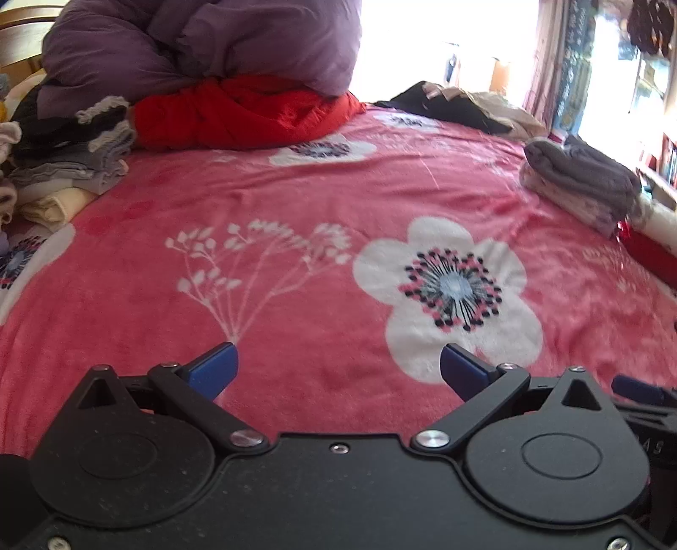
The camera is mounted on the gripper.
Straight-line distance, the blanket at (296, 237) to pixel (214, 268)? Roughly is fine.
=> About 0.10 m.
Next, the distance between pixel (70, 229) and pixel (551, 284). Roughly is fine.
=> About 0.64 m.
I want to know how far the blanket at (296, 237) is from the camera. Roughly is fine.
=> About 0.35 m.
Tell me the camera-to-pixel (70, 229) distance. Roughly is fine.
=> About 0.31 m.
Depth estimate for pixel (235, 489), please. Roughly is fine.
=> About 0.04 m.
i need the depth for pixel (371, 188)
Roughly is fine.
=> About 0.45 m.
